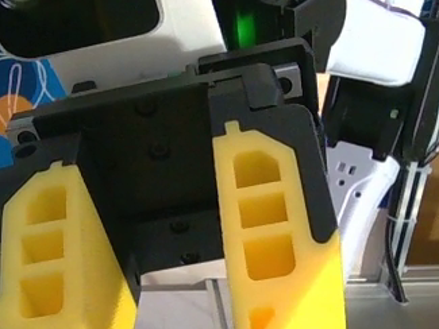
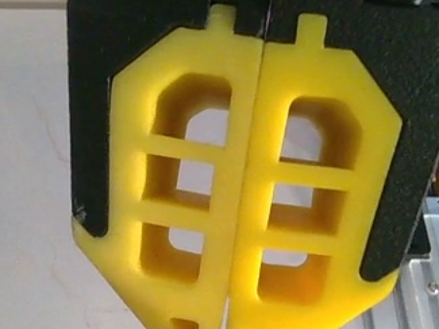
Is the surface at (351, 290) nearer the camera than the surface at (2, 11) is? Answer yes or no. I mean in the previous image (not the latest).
no

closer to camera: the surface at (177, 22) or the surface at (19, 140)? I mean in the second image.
the surface at (177, 22)

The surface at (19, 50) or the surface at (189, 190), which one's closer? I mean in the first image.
the surface at (19, 50)

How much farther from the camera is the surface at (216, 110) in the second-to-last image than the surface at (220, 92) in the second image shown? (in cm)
6.3 centimetres

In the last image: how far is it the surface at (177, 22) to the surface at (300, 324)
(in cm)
approximately 5.0 centimetres

